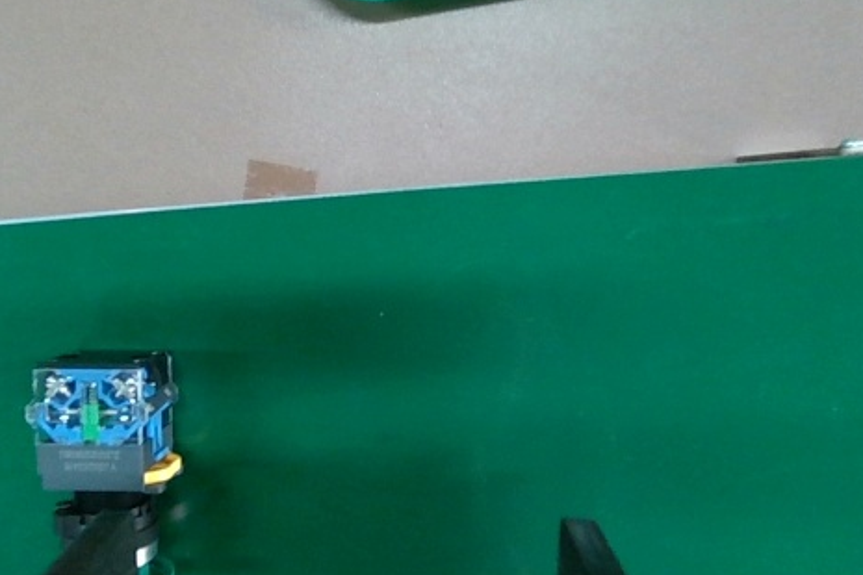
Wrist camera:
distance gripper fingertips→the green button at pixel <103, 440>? 92 millimeters
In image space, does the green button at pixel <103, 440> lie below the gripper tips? no
